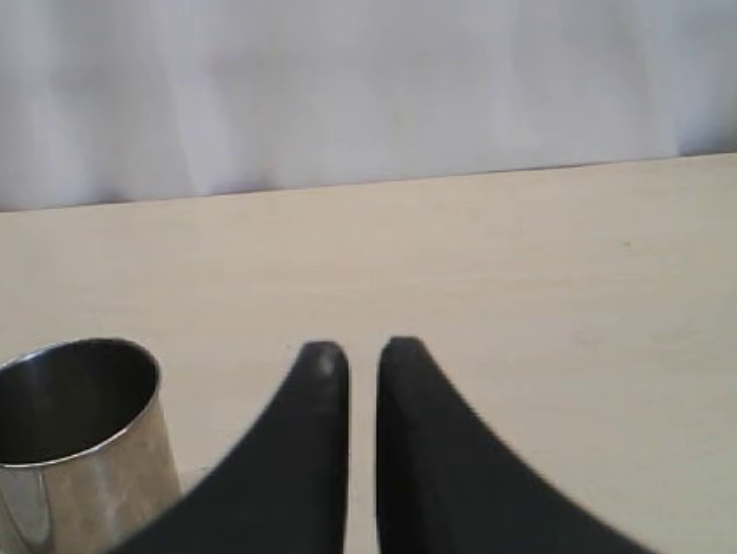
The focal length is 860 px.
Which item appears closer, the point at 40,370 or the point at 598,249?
the point at 40,370

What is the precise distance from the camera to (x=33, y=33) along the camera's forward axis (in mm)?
642

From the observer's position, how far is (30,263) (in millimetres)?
631

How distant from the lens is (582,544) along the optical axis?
0.227 ft

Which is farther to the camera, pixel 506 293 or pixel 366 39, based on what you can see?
pixel 366 39

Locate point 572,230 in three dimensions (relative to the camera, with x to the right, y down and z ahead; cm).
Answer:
(14.4, -3.3, 61.6)

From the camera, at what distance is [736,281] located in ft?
1.795

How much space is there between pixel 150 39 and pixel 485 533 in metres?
0.634

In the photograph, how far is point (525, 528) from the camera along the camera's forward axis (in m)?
0.071

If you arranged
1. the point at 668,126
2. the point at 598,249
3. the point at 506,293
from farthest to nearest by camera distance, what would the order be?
the point at 668,126
the point at 598,249
the point at 506,293

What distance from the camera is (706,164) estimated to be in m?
0.695

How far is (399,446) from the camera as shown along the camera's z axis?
9.0 centimetres

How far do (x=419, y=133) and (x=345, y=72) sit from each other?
78mm

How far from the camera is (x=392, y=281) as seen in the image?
0.571 metres

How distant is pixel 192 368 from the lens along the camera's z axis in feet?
1.644

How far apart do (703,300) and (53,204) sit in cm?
51.3

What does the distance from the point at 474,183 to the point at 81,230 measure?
0.318 metres

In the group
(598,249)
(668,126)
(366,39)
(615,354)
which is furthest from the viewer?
(668,126)

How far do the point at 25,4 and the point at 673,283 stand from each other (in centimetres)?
50.2

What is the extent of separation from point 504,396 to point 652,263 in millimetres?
171

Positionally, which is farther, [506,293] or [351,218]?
[351,218]

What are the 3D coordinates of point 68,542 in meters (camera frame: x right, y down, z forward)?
(-0.118, 0.104, 0.345)

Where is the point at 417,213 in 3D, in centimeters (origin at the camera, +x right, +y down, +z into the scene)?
(3.7, -4.9, 65.8)
